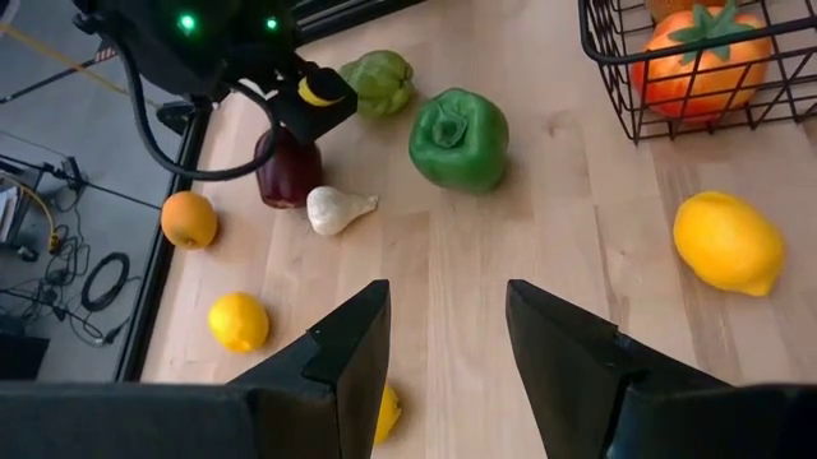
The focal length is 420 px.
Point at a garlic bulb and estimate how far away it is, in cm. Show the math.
Location: (335, 207)
Endpoints: (307, 211), (372, 211)
Size in pixels = 372 − 307 = 65 px
True size ≈ 6.3 cm
Depth = focal length × true size / size in pixels = 420 × 6.3 / 65 = 40.7 cm
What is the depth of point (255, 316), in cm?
39.1
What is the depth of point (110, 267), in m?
2.104
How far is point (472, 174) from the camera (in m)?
0.322
